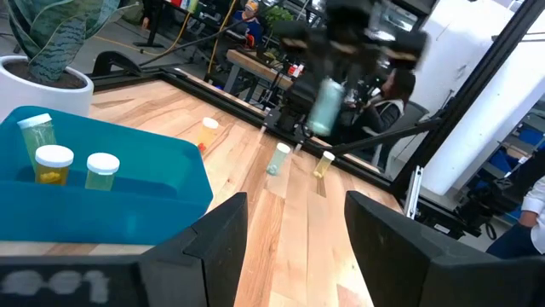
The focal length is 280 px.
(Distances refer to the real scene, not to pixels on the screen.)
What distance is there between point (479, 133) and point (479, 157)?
1.417ft

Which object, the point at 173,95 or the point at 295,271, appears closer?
the point at 295,271

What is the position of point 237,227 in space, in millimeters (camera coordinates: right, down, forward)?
(-12, 22, 86)

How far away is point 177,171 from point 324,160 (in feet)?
1.263

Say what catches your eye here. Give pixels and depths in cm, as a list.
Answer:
- basket [111, 205]: 24.4 cm

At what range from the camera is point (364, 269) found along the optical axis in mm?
88

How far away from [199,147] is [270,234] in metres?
0.214

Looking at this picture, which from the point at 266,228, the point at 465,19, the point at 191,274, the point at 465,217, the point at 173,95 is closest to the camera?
the point at 191,274

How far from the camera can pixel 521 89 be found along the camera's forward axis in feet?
10.281

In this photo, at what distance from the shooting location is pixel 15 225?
22.7cm

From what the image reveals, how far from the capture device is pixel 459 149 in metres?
3.497

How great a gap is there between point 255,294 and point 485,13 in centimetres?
432.3

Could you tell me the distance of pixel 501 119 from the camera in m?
3.252

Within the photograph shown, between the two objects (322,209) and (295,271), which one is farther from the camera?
(322,209)

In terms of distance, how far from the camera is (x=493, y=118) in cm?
327.8

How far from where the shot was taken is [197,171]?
344 mm

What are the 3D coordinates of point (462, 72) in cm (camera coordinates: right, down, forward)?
(238.5, -106.4, 346.0)

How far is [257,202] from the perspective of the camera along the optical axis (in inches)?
17.92
